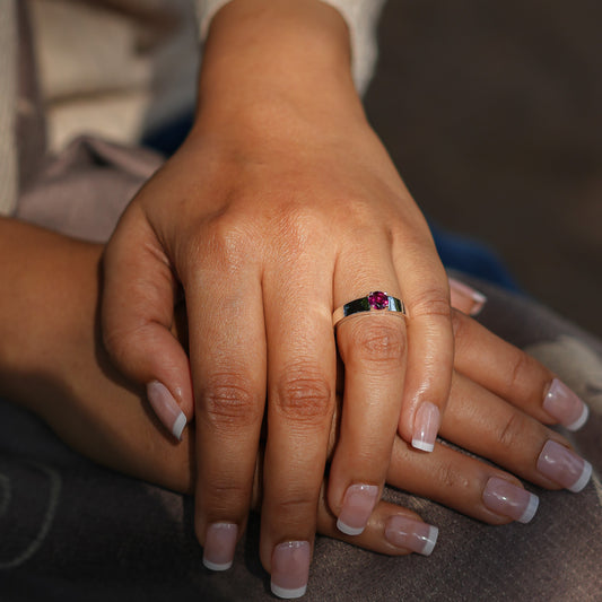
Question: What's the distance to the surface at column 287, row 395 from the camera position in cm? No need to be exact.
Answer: 23

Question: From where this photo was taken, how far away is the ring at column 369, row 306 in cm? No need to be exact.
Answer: 24

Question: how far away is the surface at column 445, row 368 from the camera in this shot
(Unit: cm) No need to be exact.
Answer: 24

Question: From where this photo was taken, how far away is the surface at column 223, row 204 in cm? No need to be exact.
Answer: 25

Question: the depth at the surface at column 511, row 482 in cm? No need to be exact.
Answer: 24

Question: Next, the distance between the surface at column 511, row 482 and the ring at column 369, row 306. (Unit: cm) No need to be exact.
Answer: 6

